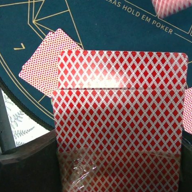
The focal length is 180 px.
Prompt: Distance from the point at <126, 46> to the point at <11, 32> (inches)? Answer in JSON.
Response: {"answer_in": 7.3}

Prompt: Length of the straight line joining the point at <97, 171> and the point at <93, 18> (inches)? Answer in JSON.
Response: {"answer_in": 10.2}

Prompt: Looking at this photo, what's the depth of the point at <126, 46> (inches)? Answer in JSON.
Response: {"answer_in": 11.3}

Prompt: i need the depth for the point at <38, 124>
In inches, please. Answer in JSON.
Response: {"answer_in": 11.8}

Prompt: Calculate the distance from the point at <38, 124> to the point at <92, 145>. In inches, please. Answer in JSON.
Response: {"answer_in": 9.1}

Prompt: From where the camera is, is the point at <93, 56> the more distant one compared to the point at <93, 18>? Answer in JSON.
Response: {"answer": false}

